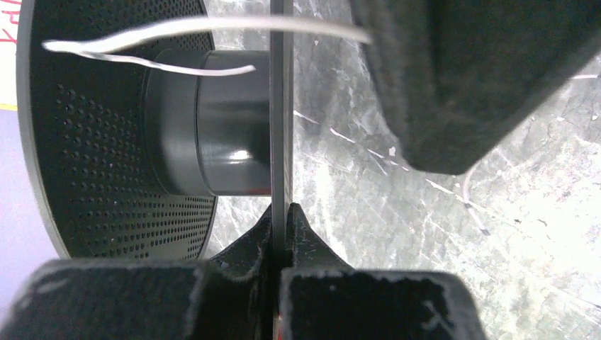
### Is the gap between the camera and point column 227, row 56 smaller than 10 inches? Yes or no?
yes

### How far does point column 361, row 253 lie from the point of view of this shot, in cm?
32 centimeters

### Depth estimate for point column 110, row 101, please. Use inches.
4 inches

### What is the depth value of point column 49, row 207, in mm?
88 millimeters

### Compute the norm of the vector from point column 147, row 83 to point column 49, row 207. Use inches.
3 inches

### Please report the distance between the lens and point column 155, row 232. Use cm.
15 centimeters

